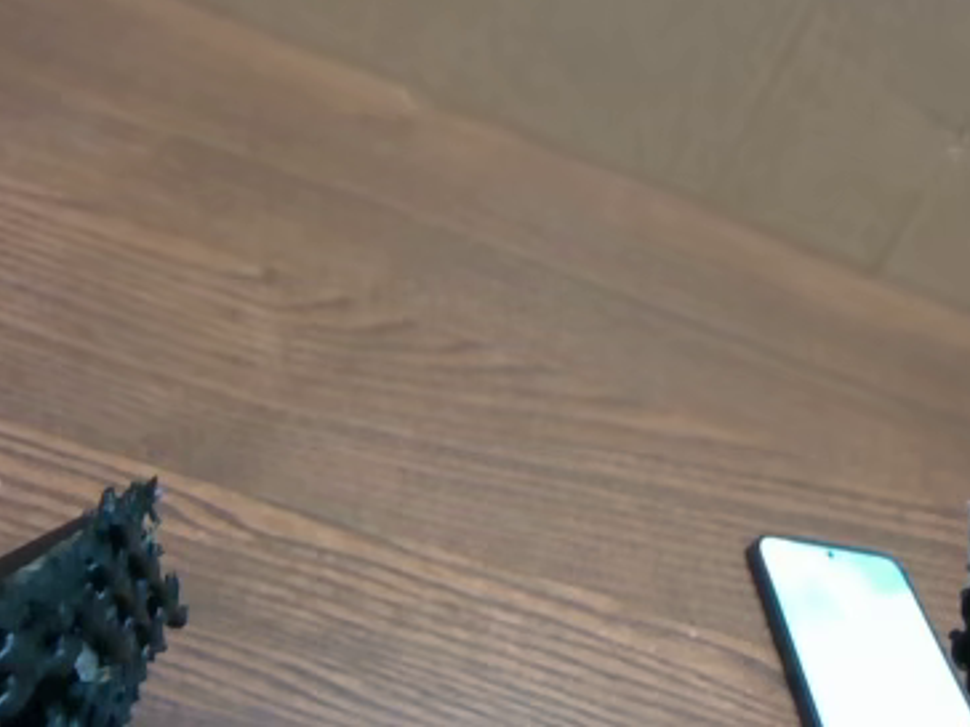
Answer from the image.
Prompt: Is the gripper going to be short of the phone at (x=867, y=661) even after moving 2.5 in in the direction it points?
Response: Yes

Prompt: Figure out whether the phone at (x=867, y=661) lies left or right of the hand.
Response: Right

